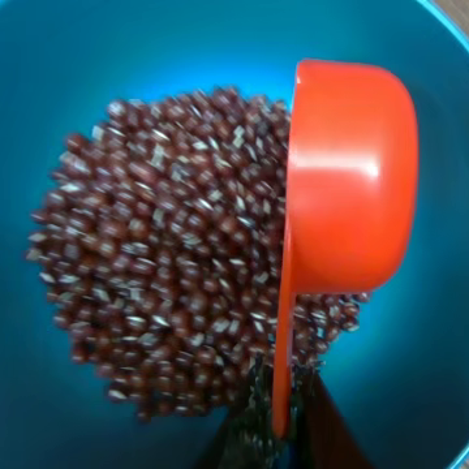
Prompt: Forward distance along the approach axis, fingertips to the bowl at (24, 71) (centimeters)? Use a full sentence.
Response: Ignoring sideways offset, the bowl at (24, 71) is ahead of the fingertips along the gripper's axis by 5.8cm.

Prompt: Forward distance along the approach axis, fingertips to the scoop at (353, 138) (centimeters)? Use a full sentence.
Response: Ignoring sideways offset, the scoop at (353, 138) is ahead of the fingertips along the gripper's axis by 2.4cm.

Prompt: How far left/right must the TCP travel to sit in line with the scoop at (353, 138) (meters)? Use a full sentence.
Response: With respect to the gripper tips, the lateral displacement of the scoop at (353, 138) is 0.014m right.

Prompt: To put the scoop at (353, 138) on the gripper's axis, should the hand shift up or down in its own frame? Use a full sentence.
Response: In the end effector's frame, pointing straight at the scoop at (353, 138) requires the gripper to move up.

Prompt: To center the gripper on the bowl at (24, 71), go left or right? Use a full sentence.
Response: In the photo, the bowl at (24, 71) is found to the left of the gripper.

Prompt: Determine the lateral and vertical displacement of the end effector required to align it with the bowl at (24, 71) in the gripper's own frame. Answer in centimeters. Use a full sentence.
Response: To line the gripper up with the bowl at (24, 71) in its own frame, it should move 7.9cm left and 6.3cm up.

